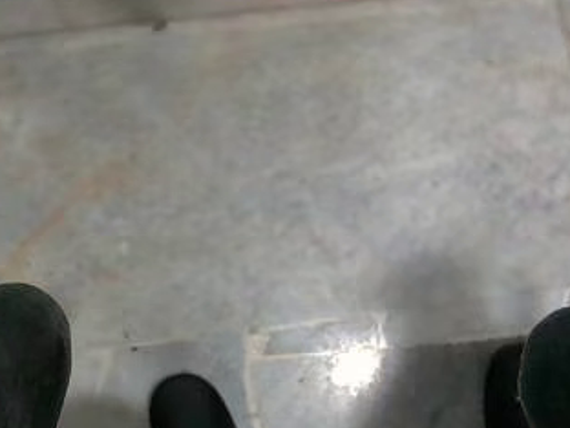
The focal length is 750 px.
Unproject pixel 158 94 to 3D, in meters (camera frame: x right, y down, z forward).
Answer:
(-0.116, -0.109, 0.689)

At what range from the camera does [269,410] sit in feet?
2.142

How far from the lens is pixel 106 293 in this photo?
0.656m

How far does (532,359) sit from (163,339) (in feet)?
1.897

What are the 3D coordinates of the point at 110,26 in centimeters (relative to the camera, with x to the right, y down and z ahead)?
(-16.1, -17.2, 69.2)

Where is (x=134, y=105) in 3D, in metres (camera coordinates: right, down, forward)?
(-0.138, -0.099, 0.685)

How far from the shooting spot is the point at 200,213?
0.676 meters

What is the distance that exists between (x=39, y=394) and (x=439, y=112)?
0.660 metres

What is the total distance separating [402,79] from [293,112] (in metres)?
0.109

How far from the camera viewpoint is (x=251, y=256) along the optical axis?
67.4 cm

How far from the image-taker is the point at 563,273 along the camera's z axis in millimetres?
701

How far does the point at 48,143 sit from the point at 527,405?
62.9cm

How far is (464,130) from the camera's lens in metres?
0.714

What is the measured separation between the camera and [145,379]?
2.124 feet

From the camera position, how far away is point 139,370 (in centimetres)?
64.8

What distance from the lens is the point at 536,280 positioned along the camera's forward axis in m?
0.697

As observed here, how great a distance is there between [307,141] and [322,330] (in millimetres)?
173

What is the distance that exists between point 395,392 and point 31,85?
17.00 inches
